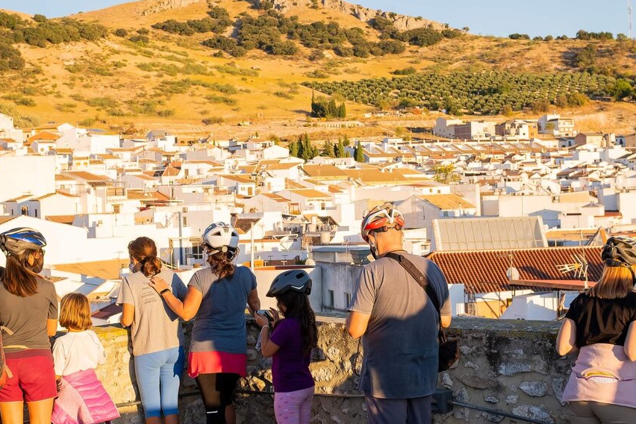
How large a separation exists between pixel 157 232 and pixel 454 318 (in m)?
22.0

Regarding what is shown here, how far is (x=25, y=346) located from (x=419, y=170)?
56.6 metres

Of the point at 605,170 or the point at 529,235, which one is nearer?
the point at 529,235

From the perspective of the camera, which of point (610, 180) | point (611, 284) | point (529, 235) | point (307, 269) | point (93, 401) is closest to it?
point (611, 284)

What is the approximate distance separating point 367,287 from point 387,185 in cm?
4605

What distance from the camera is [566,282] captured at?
17861mm

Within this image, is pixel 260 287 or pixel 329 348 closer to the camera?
pixel 329 348

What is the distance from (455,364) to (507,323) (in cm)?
37

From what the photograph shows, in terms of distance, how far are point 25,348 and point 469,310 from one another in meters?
15.1

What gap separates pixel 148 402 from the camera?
5.65 m

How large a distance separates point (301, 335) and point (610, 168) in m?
57.8

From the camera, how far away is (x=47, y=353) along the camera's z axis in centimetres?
511

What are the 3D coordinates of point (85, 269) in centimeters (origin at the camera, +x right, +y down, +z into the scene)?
(-601, 150, 2393)

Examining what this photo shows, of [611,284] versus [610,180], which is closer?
[611,284]

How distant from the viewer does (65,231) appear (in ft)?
81.2

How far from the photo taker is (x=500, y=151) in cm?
7440

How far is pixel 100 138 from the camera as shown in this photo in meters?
58.9

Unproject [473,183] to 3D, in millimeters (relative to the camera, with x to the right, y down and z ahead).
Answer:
(8679, -1605, 52262)

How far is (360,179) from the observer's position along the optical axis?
5259 centimetres

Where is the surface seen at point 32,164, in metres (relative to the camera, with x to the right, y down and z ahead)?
(-10.98, -1.82, 35.46)

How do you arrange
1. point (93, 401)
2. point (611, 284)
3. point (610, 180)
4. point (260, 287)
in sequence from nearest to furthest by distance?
point (611, 284), point (93, 401), point (260, 287), point (610, 180)

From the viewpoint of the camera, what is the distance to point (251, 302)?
565 cm

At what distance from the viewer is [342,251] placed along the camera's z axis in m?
22.8
